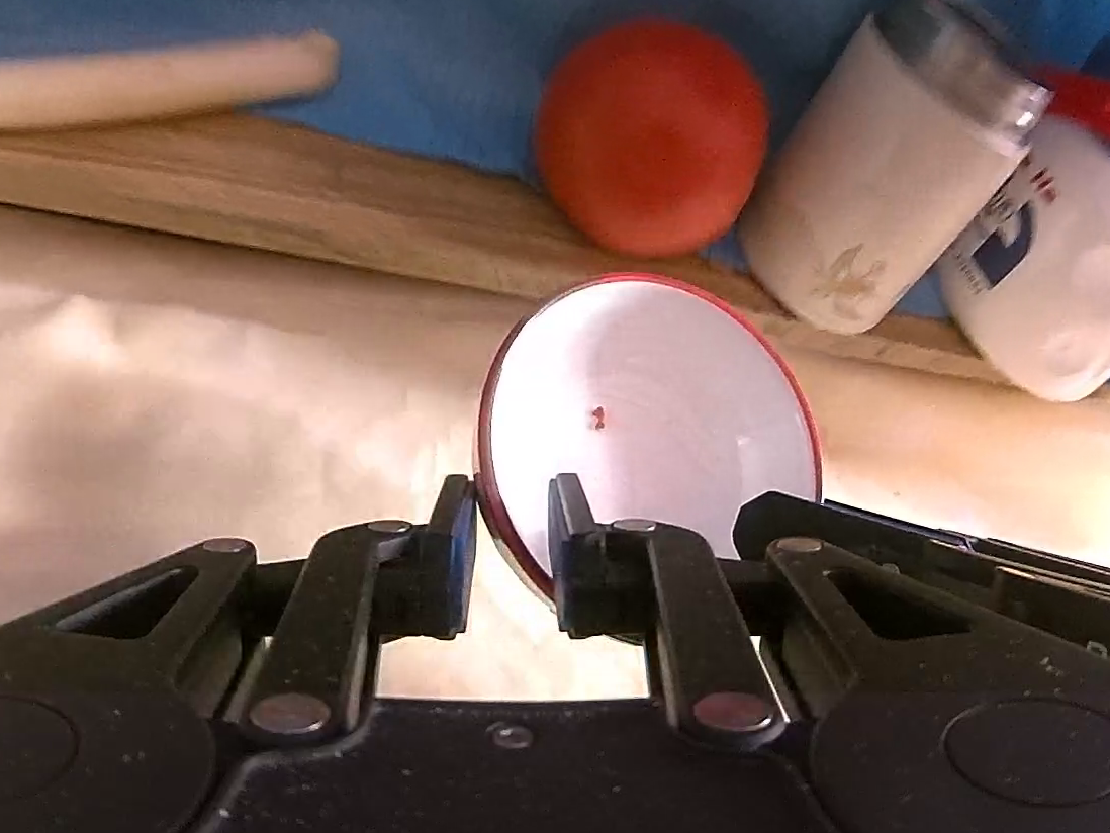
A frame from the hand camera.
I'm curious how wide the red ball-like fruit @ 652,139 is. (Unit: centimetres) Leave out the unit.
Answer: 7
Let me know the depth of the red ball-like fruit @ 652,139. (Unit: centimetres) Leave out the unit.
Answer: 20
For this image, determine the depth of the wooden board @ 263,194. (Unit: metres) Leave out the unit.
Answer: 0.20
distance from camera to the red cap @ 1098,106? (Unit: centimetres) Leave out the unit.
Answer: 20
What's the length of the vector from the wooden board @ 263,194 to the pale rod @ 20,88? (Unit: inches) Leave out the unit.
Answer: 3
